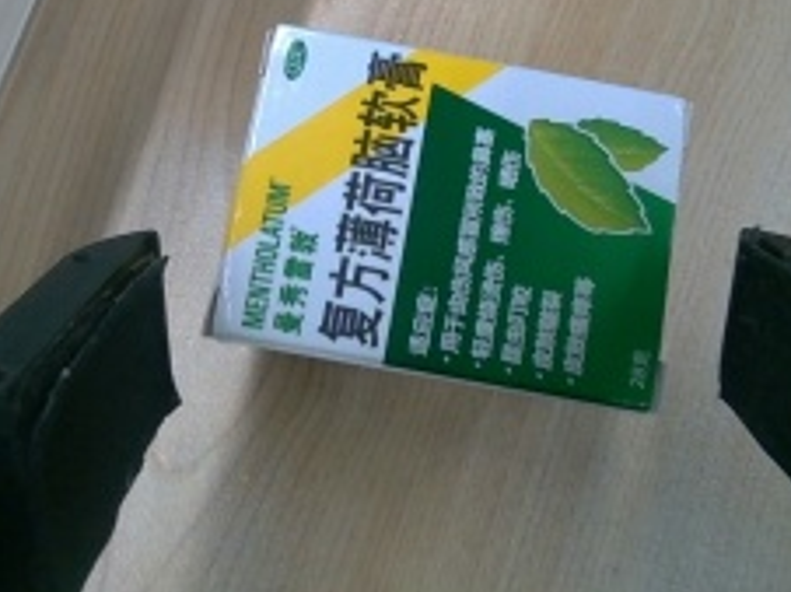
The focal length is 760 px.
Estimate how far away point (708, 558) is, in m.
0.139
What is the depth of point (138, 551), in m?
0.137
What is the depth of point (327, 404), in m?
0.142
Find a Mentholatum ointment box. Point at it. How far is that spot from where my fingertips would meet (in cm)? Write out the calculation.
Where the fingertips would meet: at (436, 275), depth ≈ 11.2 cm
Mentholatum ointment box: at (456, 197), depth ≈ 10.6 cm
Ahead = object depth − fingertip depth = 10.6 − 11.2 = -0.6 cm
Right of the fingertips ≈ 0.2 cm
Down from the fingertips ≈ -1.1 cm
Total distance = √(ahead² + right² + down²) = √((-0.6)² + 0.2² + (-1.1)²) = 1.3 cm
